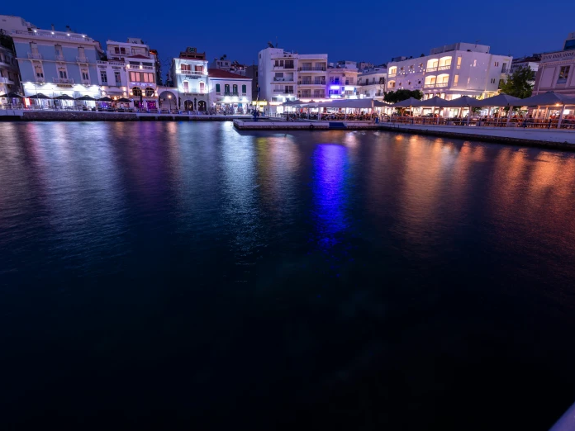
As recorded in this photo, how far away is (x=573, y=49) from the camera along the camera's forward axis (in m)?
32.5

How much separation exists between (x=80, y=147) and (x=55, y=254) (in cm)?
1762

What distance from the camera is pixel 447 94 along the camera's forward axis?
48.1 meters

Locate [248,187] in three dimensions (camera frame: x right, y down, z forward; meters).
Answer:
(-1.42, -1.04, 12.55)

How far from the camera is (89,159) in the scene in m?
17.4

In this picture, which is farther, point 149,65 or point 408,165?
point 149,65

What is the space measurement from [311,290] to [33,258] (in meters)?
5.53

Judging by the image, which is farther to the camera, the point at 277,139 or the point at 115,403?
the point at 277,139

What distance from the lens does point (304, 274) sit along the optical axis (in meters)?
6.43

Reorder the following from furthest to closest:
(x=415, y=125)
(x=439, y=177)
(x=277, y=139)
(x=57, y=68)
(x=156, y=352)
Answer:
(x=57, y=68) → (x=415, y=125) → (x=277, y=139) → (x=439, y=177) → (x=156, y=352)

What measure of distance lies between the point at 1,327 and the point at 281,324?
3.97 m

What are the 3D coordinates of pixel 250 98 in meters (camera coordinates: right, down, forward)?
(-6.51, -20.79, 61.25)

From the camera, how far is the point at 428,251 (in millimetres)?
7456

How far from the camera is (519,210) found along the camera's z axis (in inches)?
405

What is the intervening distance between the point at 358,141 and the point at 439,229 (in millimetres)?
21475

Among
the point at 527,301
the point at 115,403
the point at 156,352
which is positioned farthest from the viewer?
the point at 527,301

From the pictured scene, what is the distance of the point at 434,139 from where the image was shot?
3102 cm

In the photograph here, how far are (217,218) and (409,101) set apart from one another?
3325cm

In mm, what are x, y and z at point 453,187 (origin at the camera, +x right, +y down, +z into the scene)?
(6290, -1076, 12967)

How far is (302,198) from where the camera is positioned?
11.3m

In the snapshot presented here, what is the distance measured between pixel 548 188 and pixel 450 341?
37.7 feet

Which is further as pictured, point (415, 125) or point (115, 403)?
point (415, 125)

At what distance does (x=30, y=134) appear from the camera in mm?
28336
